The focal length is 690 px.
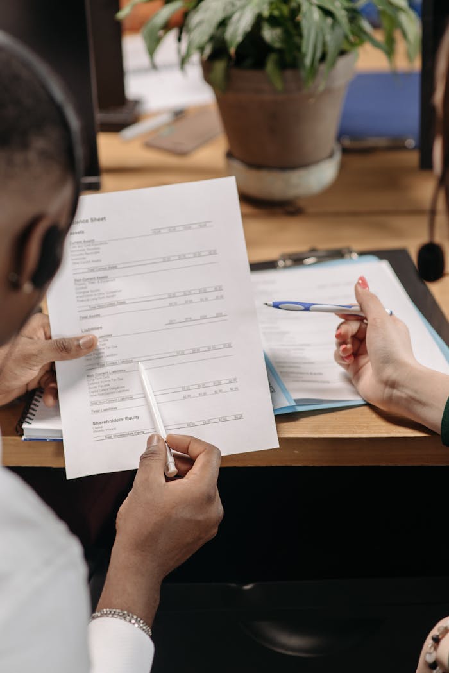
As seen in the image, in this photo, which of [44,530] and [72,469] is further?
[72,469]

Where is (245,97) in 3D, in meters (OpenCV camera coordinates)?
(0.04, -0.41, 1.17)

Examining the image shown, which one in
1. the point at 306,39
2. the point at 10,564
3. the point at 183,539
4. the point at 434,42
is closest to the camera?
the point at 10,564

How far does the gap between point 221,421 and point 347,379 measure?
7.4 inches

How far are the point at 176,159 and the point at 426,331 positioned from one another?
0.76m

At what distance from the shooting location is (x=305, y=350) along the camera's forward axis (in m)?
0.91

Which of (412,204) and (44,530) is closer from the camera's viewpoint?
(44,530)

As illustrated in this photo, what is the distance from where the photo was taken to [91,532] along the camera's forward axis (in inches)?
42.3

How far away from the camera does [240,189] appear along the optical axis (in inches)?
51.4

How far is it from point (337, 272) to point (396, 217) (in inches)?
10.5

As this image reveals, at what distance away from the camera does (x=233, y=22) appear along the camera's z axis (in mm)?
1064

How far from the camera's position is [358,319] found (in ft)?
2.95

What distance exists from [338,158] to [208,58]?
0.31 metres

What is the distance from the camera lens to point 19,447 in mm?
799

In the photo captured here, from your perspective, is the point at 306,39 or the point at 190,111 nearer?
the point at 306,39

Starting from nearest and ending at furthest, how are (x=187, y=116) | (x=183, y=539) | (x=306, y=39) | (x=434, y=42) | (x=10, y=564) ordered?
1. (x=10, y=564)
2. (x=183, y=539)
3. (x=306, y=39)
4. (x=434, y=42)
5. (x=187, y=116)

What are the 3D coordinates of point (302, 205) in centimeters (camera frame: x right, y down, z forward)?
(15, -25, 129)

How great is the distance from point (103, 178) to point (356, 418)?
31.9 inches

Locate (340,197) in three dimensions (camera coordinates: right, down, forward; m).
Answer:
(0.22, -0.26, 1.31)

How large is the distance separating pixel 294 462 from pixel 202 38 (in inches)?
27.0

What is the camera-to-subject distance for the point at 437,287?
3.35 feet

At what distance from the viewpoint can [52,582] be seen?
0.46 meters

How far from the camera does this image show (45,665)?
1.51 ft
